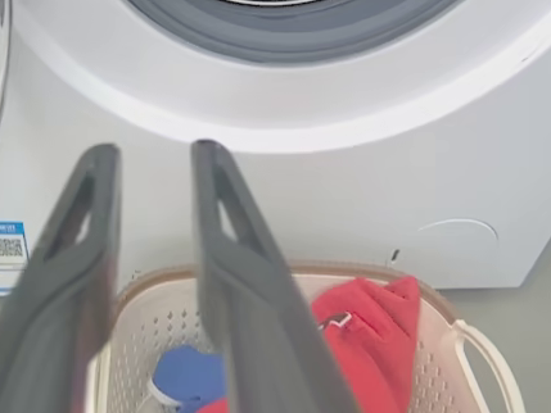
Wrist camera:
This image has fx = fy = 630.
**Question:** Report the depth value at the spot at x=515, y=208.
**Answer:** 65.8 centimetres

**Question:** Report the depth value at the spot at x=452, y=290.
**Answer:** 77.7 centimetres

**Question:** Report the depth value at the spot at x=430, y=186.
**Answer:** 61.5 centimetres

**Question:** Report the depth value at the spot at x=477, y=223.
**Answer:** 66.4 centimetres

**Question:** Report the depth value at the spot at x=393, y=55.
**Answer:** 52.2 centimetres

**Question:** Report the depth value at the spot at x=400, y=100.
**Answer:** 55.4 centimetres

